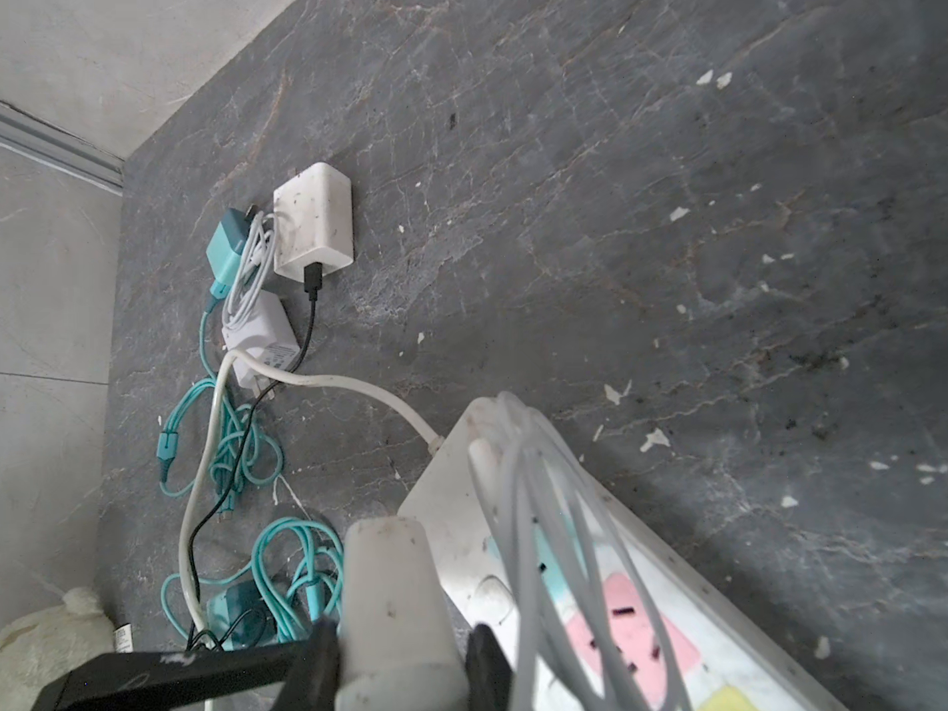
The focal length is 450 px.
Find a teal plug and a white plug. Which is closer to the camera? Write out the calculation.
Teal plug: at (228, 241), depth ≈ 35.9 cm
White plug: at (312, 199), depth ≈ 29.3 cm
Comparison: 29.3 < 35.9
Closer: white plug
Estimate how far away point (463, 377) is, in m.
0.246
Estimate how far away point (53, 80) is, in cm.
48.6
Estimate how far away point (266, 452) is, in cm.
34.6
